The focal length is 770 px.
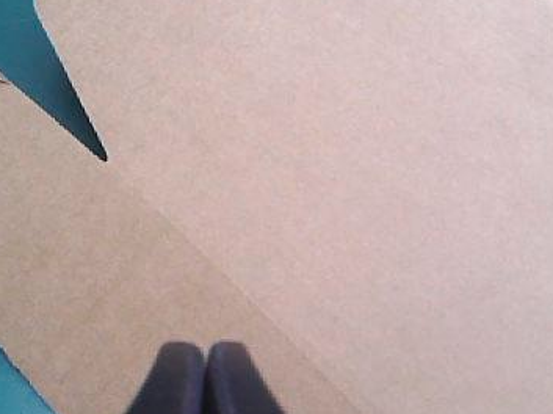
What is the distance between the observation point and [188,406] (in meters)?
0.097

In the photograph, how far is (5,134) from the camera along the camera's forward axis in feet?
1.226

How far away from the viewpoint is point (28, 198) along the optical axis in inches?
14.33

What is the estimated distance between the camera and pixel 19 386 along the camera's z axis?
1.134 ft

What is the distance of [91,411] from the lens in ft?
1.083

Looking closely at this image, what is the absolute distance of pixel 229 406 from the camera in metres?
0.097

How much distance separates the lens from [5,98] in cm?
37.9

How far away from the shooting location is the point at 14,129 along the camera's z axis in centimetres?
37.3
